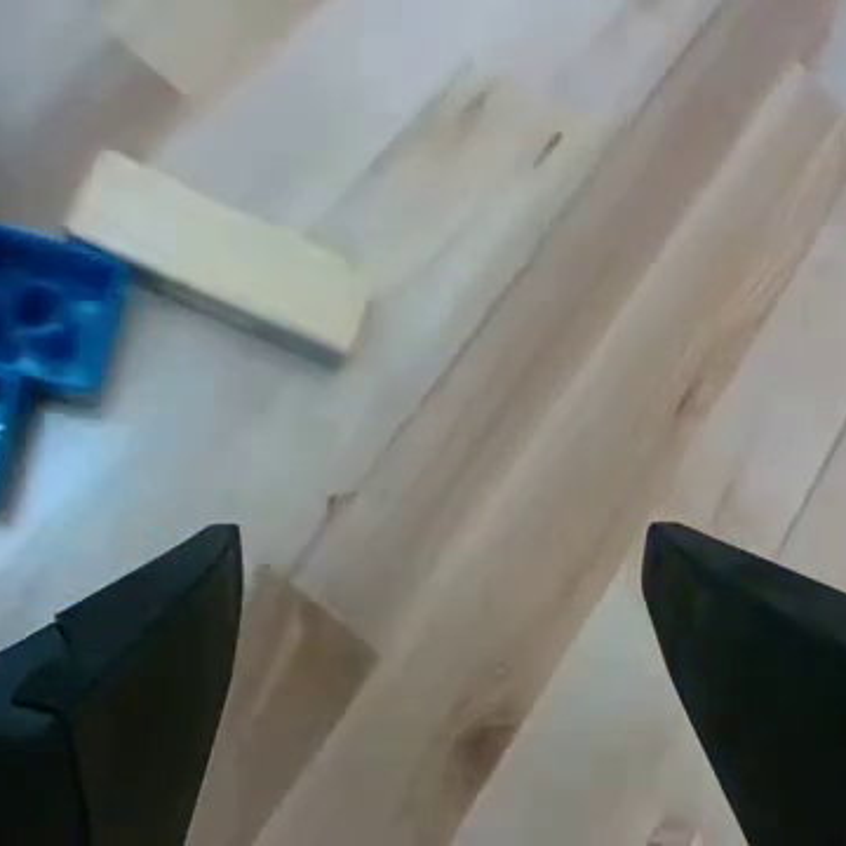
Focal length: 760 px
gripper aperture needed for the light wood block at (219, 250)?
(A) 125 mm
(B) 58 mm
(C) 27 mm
C
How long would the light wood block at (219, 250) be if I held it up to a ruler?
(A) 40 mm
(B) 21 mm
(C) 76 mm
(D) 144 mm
C
